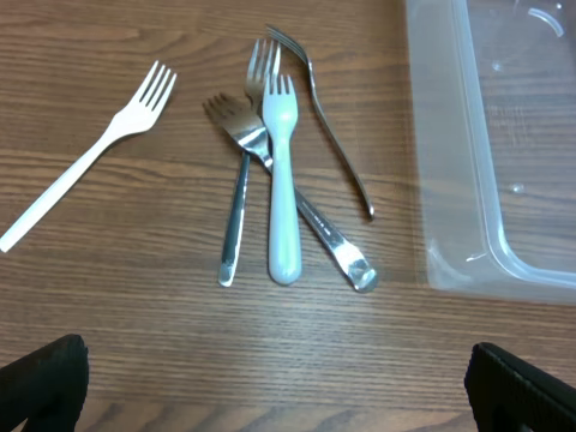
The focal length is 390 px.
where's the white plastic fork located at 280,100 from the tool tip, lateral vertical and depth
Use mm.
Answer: right 1, up 23, forward 224
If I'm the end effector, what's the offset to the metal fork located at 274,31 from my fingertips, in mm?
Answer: left 4, up 68, forward 300
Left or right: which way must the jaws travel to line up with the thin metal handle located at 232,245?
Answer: left
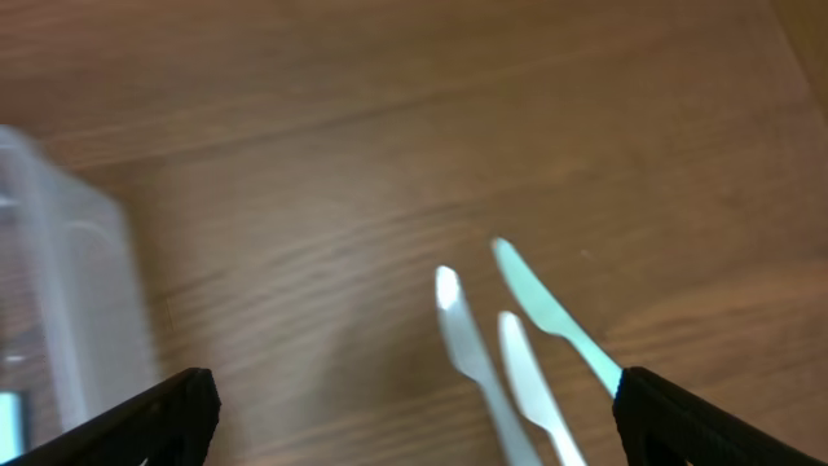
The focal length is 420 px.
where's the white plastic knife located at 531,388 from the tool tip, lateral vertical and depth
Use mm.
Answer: right 83, down 149, forward 147
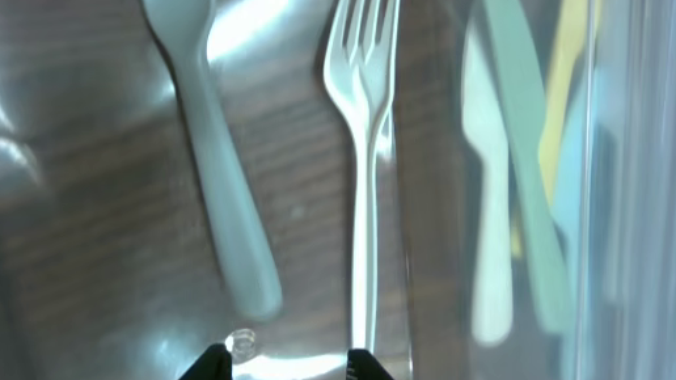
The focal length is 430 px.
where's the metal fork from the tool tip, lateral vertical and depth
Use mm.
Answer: right 29, up 50, forward 112
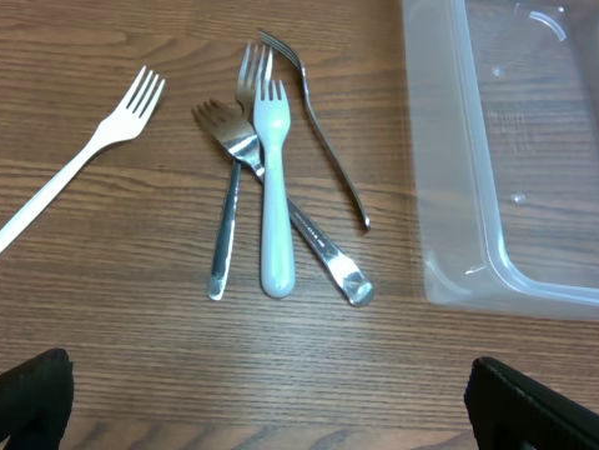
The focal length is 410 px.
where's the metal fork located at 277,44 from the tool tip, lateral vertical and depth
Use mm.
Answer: right 5, up 60, forward 293
